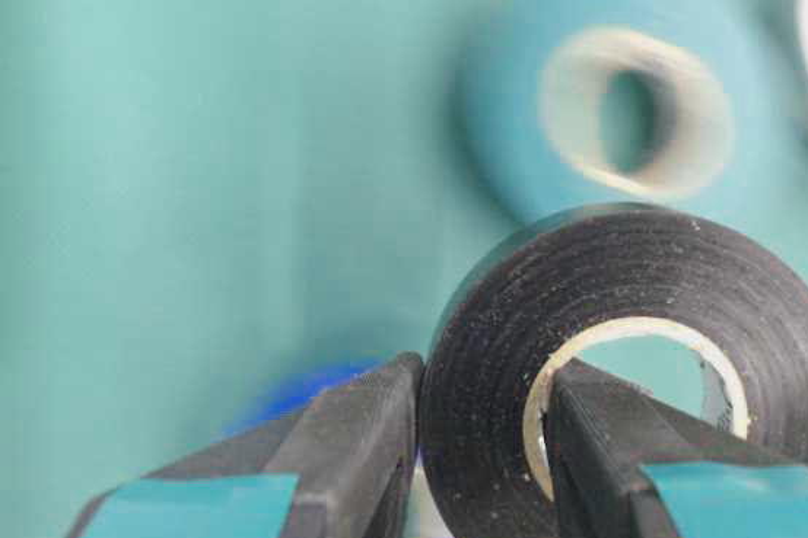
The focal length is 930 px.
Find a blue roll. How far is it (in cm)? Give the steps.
Pixel: (697, 54)
Edge pixels: (464, 112), (785, 112)
Size in the image = 785 - 464 = 321 px
Actual size ~ 8.0 cm
Distance from the camera = focal length * actual size / size in the image = 930 * 8.0 / 321 = 23.2 cm
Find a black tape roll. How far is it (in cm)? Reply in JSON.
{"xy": [591, 266], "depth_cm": 13.7}
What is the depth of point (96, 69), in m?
0.22
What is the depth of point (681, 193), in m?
0.22
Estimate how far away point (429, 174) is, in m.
0.23
